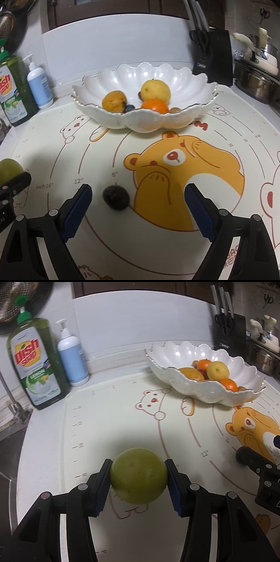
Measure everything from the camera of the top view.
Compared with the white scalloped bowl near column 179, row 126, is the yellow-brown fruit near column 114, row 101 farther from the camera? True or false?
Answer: True
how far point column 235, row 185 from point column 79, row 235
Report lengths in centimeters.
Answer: 20.0 centimeters
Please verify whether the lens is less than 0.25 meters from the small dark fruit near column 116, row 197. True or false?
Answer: True
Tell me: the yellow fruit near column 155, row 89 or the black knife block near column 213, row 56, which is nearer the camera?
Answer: The yellow fruit
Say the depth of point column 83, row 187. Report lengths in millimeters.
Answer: 97 millimeters
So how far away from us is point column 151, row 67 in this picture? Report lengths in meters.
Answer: 0.337 meters
